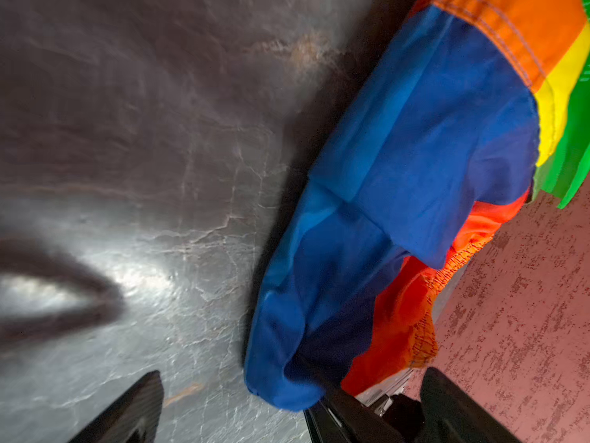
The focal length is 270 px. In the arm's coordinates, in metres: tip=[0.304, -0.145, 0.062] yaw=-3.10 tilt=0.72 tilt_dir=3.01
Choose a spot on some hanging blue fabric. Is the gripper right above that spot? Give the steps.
Hanging blue fabric: pixel (285, 387)
Spot straight below the gripper: (212, 292)
Offset right in the picture: about 0.015 m
Offset up in the picture: about -0.048 m
Picture right, in the arm's axes = (cos(yaw), sin(yaw)) = (cos(-3.10), sin(-3.10)) = (-0.999, -0.042)
Picture up, in the arm's axes = (-sin(yaw), cos(yaw)) = (0.042, -0.999)
Move = offset right * picture right + offset up * picture up = 0.015 * (-0.999, -0.042) + (-0.048) * (0.042, -0.999) = (-0.017, 0.047) m
Goal = tip + move = (0.304, -0.145) + (-0.017, 0.047) = (0.287, -0.098) m
Distance to move = sqrt((-0.017)^2 + 0.047^2) = 0.050 m
Lined up (within 0.02 m)? 0.050 >= 0.02, so no
